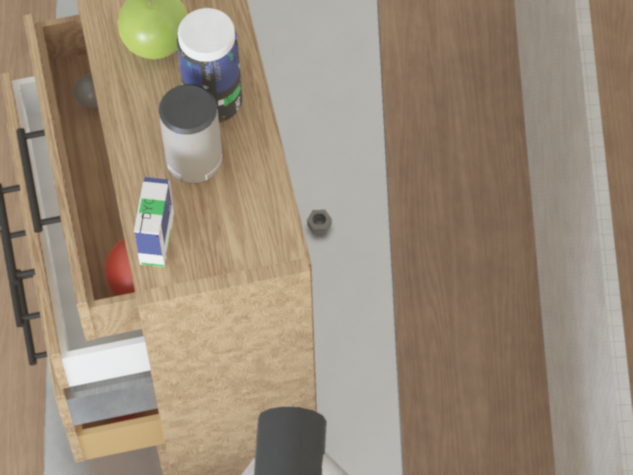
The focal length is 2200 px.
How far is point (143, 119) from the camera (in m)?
2.611
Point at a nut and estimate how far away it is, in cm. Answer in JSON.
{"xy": [316, 227], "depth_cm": 322.0}
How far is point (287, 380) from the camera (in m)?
2.771
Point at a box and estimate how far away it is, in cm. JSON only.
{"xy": [153, 222], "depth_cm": 245.3}
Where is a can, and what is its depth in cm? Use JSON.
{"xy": [191, 133], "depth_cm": 246.4}
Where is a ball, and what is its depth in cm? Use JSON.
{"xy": [85, 91], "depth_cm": 272.1}
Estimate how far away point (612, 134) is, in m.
4.052
